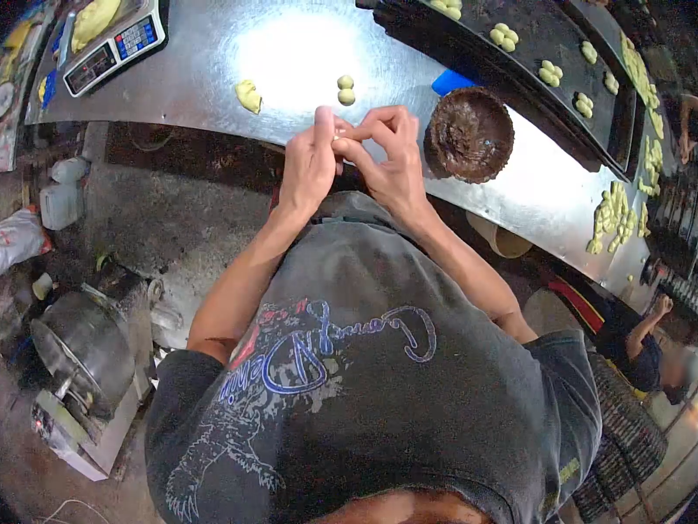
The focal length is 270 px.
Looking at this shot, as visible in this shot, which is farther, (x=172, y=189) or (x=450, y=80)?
(x=172, y=189)

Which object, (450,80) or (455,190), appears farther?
(455,190)

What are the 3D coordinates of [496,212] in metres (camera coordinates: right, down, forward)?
(0.382, -0.130, 0.611)

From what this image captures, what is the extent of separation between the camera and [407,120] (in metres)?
0.27

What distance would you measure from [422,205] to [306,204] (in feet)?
0.45

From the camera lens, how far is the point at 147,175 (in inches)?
43.20

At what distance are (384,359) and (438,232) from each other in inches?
7.75

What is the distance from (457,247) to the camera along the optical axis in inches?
13.23

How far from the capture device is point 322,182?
288 millimetres

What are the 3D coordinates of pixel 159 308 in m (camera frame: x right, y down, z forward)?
(-1.239, 0.295, 1.419)

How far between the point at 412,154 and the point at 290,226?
163 millimetres

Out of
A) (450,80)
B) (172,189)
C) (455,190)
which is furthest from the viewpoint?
(172,189)

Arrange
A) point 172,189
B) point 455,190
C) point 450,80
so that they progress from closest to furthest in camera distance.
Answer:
point 450,80 → point 455,190 → point 172,189

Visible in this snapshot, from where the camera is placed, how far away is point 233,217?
1375 millimetres

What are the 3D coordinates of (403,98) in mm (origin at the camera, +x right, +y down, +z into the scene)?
(116, -345, 483)

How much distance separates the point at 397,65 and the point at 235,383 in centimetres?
61.3

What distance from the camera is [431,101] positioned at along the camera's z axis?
485mm

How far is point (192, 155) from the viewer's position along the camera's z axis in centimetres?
113.1

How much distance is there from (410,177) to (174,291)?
1665 millimetres

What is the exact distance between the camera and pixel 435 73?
0.46 metres

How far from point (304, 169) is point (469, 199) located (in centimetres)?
46.7

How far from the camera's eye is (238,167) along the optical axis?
125.0 centimetres
